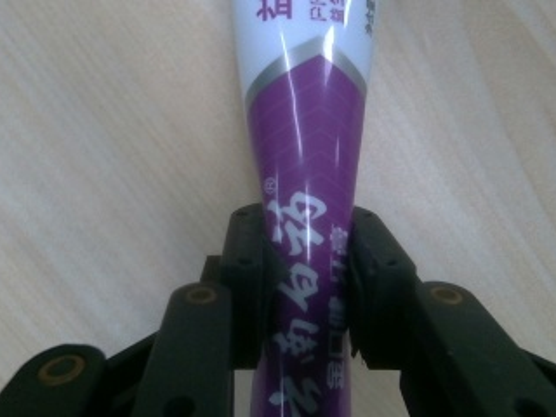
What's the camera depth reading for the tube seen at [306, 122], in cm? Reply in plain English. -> In this image, the depth of the tube seen at [306, 122] is roughly 7.9cm.
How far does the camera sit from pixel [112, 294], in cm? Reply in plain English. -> Along the camera's viewing axis, pixel [112, 294] is 11.7cm out.
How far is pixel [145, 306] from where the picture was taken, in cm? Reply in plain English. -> The camera is separated from pixel [145, 306] by 11.8cm.
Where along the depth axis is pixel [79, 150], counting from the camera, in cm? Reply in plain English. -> In this image, the depth of pixel [79, 150] is roughly 11.0cm.
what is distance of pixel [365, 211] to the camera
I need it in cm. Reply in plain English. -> By my estimate, pixel [365, 211] is 11.7cm from the camera.
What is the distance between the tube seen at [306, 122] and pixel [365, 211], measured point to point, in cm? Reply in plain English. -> From the tube seen at [306, 122] to pixel [365, 211] it is 4.7cm.
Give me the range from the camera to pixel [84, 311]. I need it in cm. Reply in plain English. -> Pixel [84, 311] appears at a camera distance of 11.7cm.
